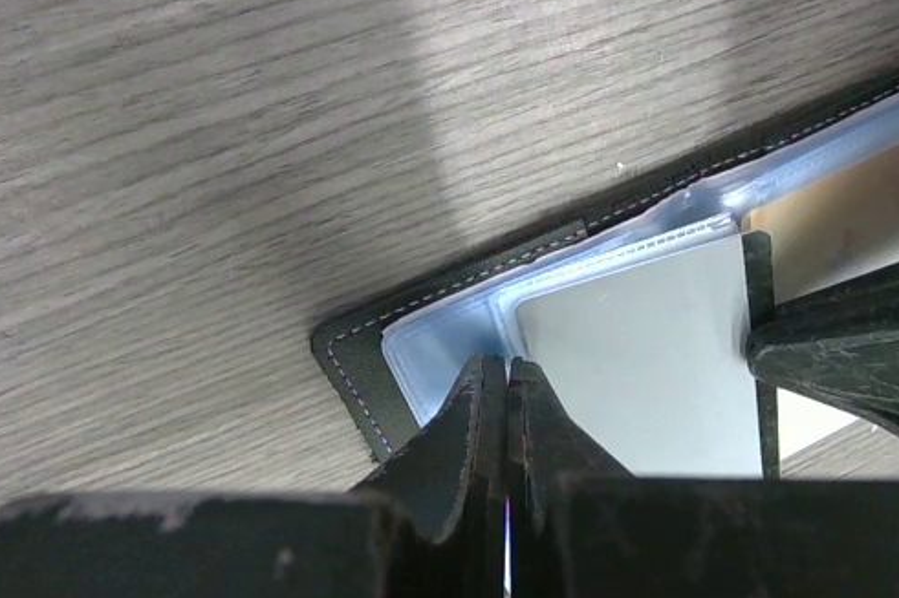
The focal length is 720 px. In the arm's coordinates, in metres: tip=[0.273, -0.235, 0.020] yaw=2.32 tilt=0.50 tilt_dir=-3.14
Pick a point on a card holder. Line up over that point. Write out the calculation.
Card holder: at (768, 161)
Spot straight below the gripper: (491, 350)
Error right in the image: about 0.059 m
Error up in the image: about 0.038 m
Image right, in the arm's axes = (cos(yaw), sin(yaw)) = (cos(2.32), sin(2.32)) = (-0.681, 0.732)
Image up, in the arm's axes = (-sin(yaw), cos(yaw)) = (-0.732, -0.681)
Move = error right * image right + error up * image up = 0.059 * (-0.681, 0.732) + 0.038 * (-0.732, -0.681) = (-0.068, 0.017) m
New position = tip + move = (0.273, -0.235) + (-0.068, 0.017) = (0.205, -0.218) m
Distance to move = sqrt((-0.068)^2 + 0.017^2) = 0.070 m
Lined up before moving (within 0.02 m)? 0.070 >= 0.02, so no
